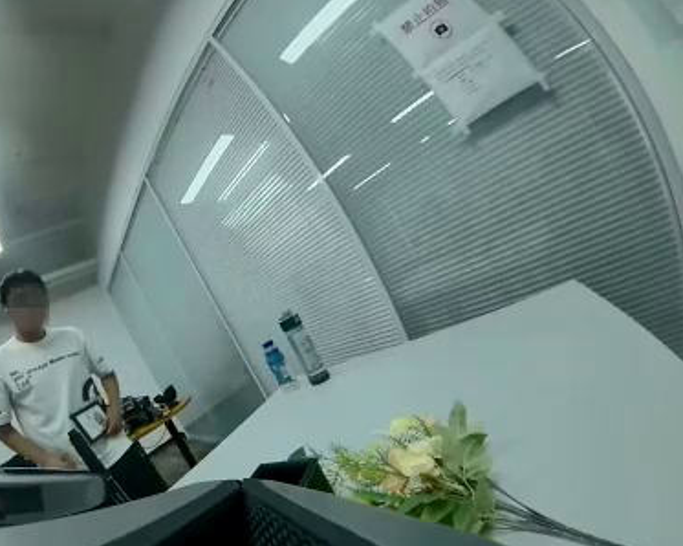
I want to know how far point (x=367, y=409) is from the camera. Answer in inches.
22.5 in.
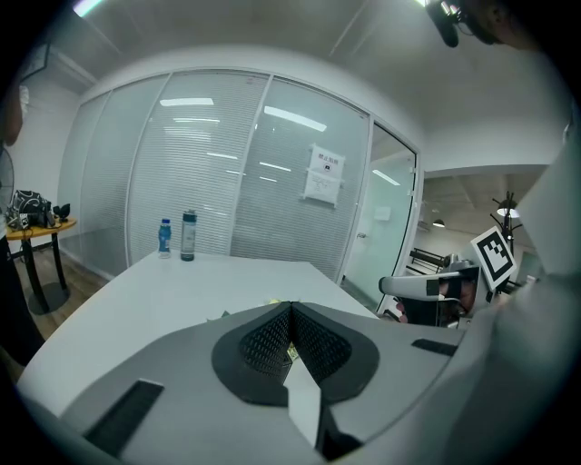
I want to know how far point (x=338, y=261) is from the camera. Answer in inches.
52.2 in.
